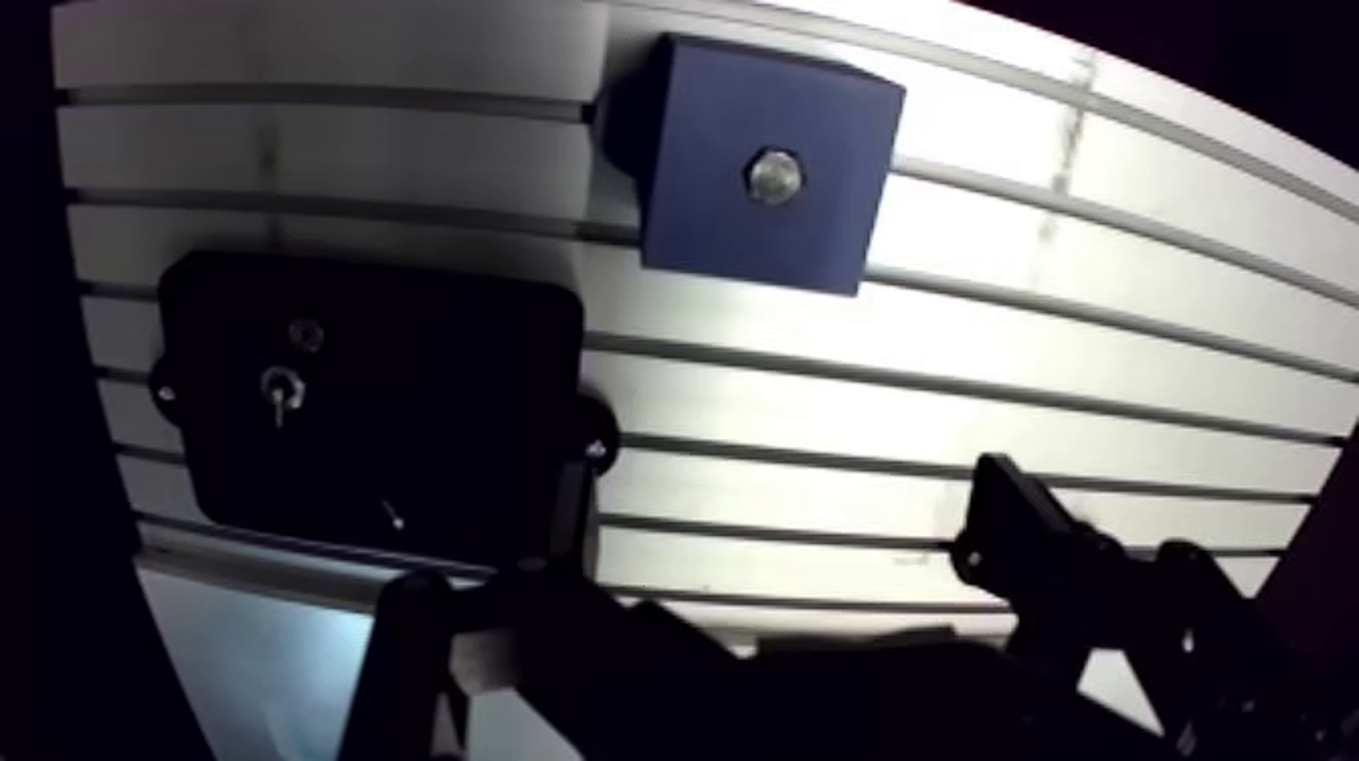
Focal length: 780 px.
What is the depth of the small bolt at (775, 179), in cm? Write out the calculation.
Actual size ≈ 1.7 cm
Opposite edges: (775, 150), (775, 205)
Apparent size = 205 - 150 = 55 px
Depth = focal length × actual size / apparent size = 780 × 1.7 / 55 = 24.1 cm
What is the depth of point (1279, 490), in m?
0.403
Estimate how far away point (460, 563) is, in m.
0.389
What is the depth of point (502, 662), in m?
0.124
